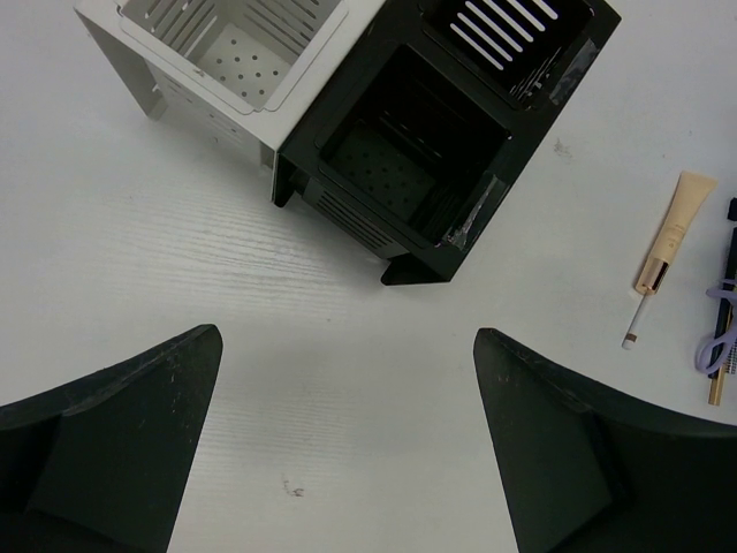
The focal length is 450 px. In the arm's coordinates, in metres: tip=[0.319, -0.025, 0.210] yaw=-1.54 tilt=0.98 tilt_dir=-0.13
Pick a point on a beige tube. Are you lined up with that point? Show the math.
Beige tube: pixel (671, 225)
Where the gripper would land if lowered vertically: (296, 324)
Error right in the picture ≈ 0.328 m
Error up in the picture ≈ 0.087 m
Picture right, in the arm's axes = (cos(yaw), sin(yaw)) = (cos(-1.54), sin(-1.54)) = (0.031, -1.000)
Picture up, in the arm's axes = (-sin(yaw), cos(yaw)) = (1.000, 0.031)
Move = error right · picture right + error up · picture up = 0.328 · (0.031, -1.000) + 0.087 · (1.000, 0.031) = (0.097, -0.325) m
Goal = tip + move = (0.319, -0.025) + (0.097, -0.325) = (0.416, -0.350) m
Length of the move = √(0.097² + (-0.325)²) = 0.339 m
Lined up (within 0.02 m)? 0.339 ≥ 0.02, so no
